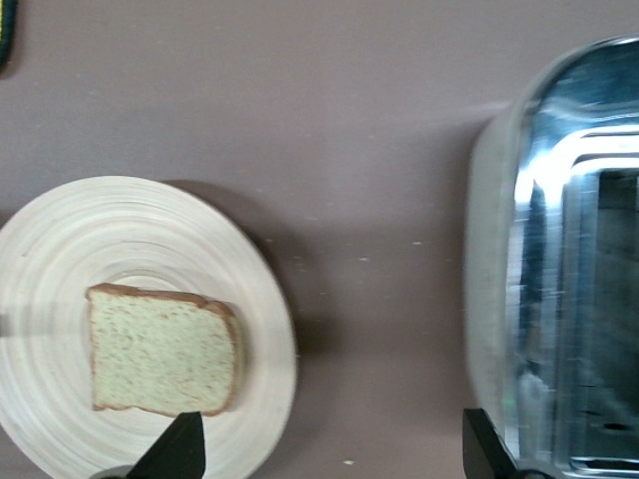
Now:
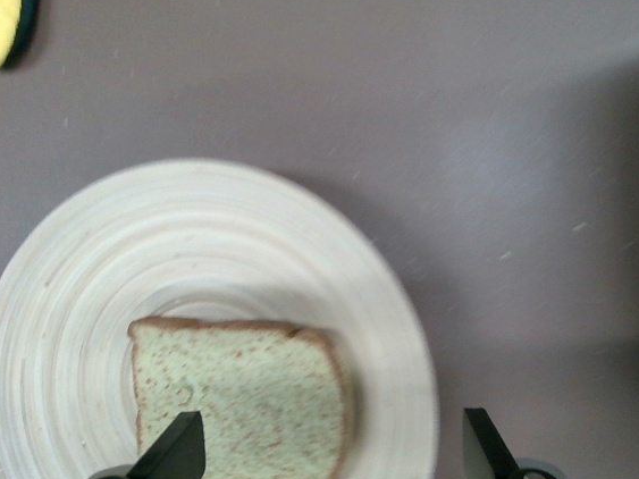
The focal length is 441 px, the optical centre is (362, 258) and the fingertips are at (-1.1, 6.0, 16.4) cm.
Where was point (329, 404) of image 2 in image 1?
[225, 355]
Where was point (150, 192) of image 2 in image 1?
[101, 195]
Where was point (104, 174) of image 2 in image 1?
[67, 176]
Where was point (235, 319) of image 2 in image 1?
[165, 290]
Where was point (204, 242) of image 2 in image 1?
[143, 233]
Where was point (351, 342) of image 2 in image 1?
[244, 313]
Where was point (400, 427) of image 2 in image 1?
[272, 374]
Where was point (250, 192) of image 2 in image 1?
[174, 203]
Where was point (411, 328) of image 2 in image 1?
[282, 309]
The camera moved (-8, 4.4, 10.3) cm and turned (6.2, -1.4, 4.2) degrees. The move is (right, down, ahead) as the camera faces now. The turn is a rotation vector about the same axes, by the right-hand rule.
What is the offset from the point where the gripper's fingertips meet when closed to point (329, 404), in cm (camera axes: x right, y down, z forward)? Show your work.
Same point in image 1: (225, 355)
Lens distortion: small
Without the rotation = (225, 355) rotated by (-6.2, 1.4, -4.2) degrees = (242, 415)
Shift in x = 242 - 329 = -87 px
Pixels from centre = 242 - 362 = -120 px
Depth = (focal length * move right - pixels from centre * move ahead) / shift = (441 * (-8) - (-120) * 10.3) / (-87) = (-3528 - (-1236)) / (-87) = -2292 / (-87) = 26.3 cm
Right of the camera = (x - centre x) * depth / focal length = (329 - 362) * 26.3 / 441 = -2.0 cm
Down from the camera = (y - centre y) * depth / focal length = (404 - 258) * 26.3 / 441 = 8.7 cm
Offset = (right, down, depth) - fingertips = (-2.0, 8.7, 26.3) - (-1.1, 6.0, 16.4) = (-0.9, 2.7, 9.9) cm
Between the fingers? no
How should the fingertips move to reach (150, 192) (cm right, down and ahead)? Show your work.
Same point in image 1: (101, 195)
Lens distortion: small
Without the rotation = (101, 195) rotated by (-6.2, 1.4, -4.2) degrees = (115, 262)
Shift in y = 262 - 192 = 70 px
Pixels from centre = 262 - 258 = 4 px
Depth = (focal length * move down - pixels from centre * move ahead) / shift = (441 * 4.4 - 4 * 10.3) / 70 = (1940.4 - 41.2) / 70 = 1899.2 / 70 = 27.1 cm
Right of the camera ≈ -13.2 cm
Down from the camera ≈ -4.1 cm
Offset = (right, down, depth) - fingertips = (-13.2, -4.1, 27.1) - (-1.1, 6.0, 16.4) = (-12.1, -10.1, 10.7) cm
Between the fingers? no
